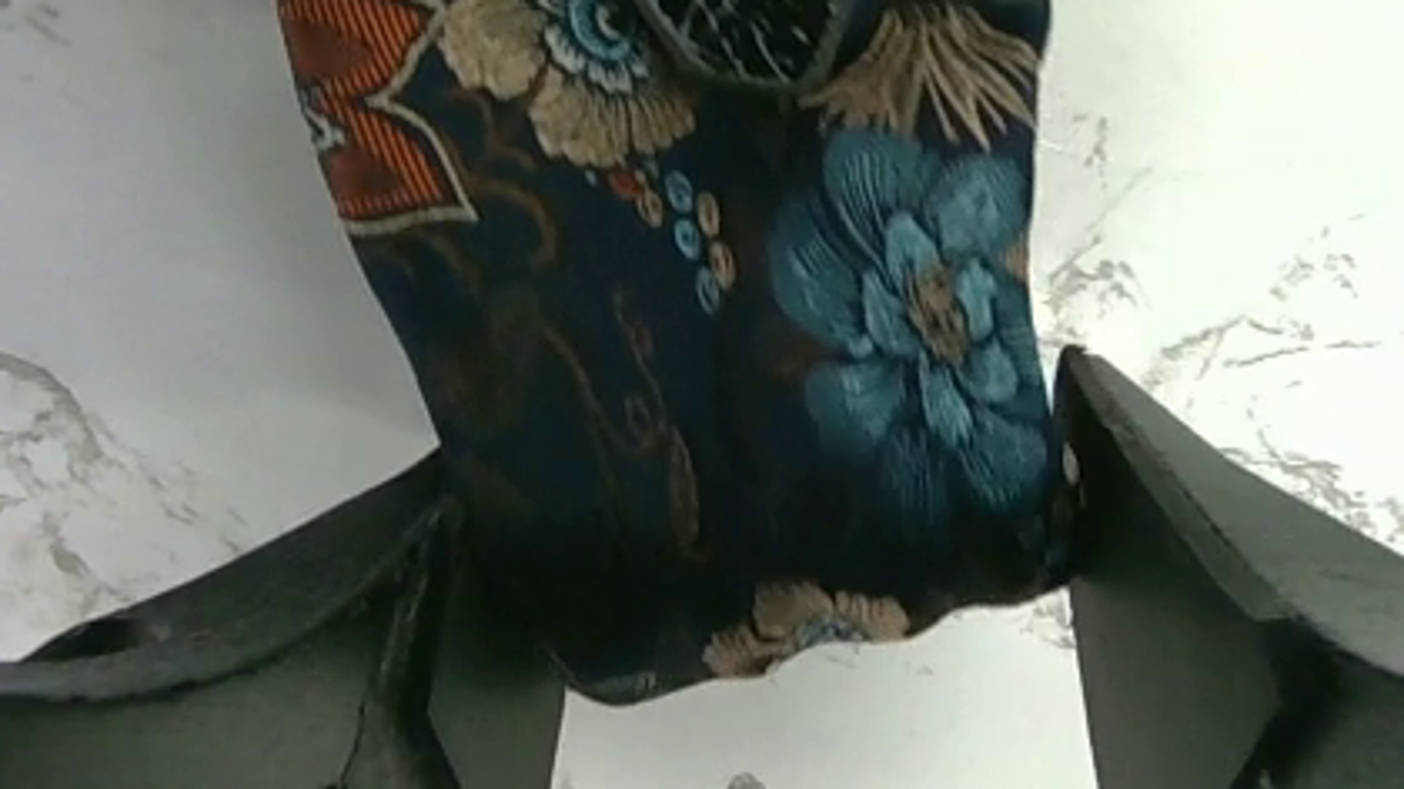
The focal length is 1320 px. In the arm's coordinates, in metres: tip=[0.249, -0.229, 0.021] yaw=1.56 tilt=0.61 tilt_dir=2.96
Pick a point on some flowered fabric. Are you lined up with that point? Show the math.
Flowered fabric: at (720, 335)
Where the gripper would land, going straight down: (823, 389)
Gap right in the image ~ -0.012 m
Gap up in the image ~ 0.019 m
Image right, in the arm's axes = (cos(yaw), sin(yaw)) = (cos(1.56), sin(1.56)) = (0.011, 1.000)
Image up, in the arm's axes = (-sin(yaw), cos(yaw)) = (-1.000, 0.011)
Move = gap right * image right + gap up * image up = -0.012 * (0.011, 1.000) + 0.019 * (-1.000, 0.011) = (-0.019, -0.012) m
New position = tip + move = (0.249, -0.229) + (-0.019, -0.012) = (0.230, -0.241) m
Distance to move = sqrt((-0.019)**2 + (-0.012)**2) = 0.022 m
Lined up (within 0.02 m)? 0.022 >= 0.02, so no
